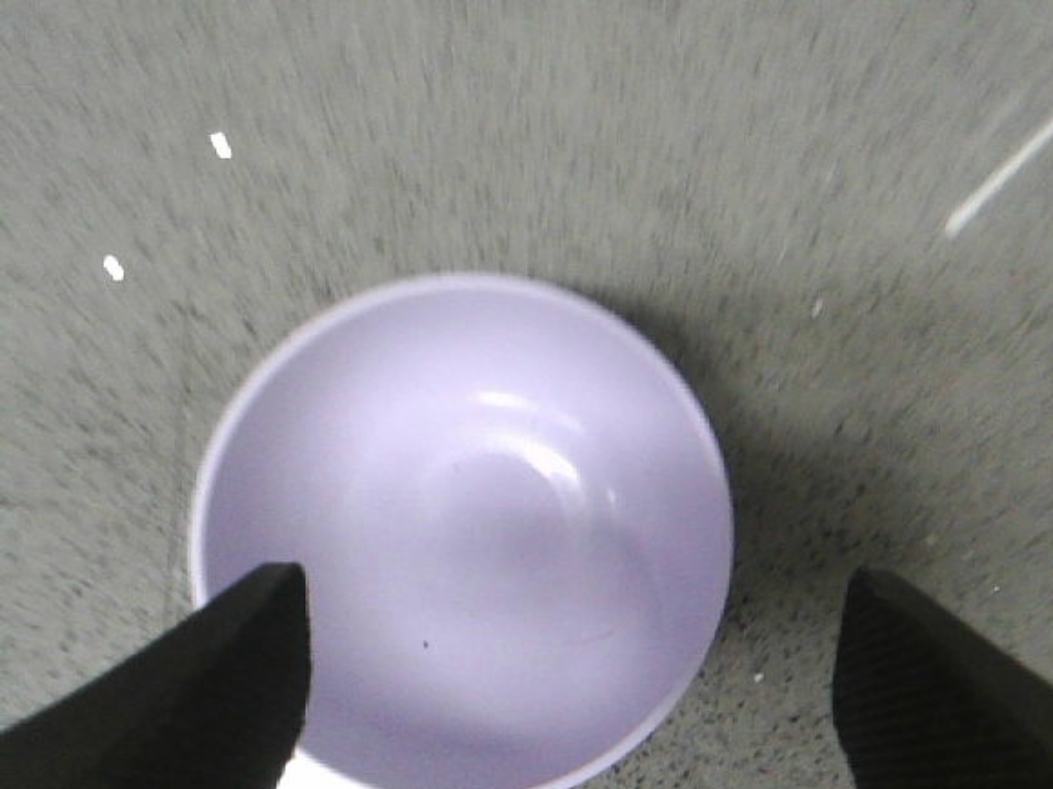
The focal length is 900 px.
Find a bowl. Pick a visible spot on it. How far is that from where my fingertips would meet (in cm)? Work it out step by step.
Where the fingertips would meet: at (580, 635), depth ≈ 12.0 cm
Bowl: at (486, 471), depth ≈ 27.0 cm
Ahead = object depth − fingertip depth = 27.0 − 12.0 = 15.0 cm
Right of the fingertips ≈ -2.8 cm
Down from the fingertips ≈ -1.1 cm
Straight-line distance = √(ahead² + right² + down²) = √(15.0² + (-2.8)² + (-1.1)²) = 15.3 cm
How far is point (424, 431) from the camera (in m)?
0.267
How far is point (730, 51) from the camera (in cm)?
32.2
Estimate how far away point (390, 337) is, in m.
0.244
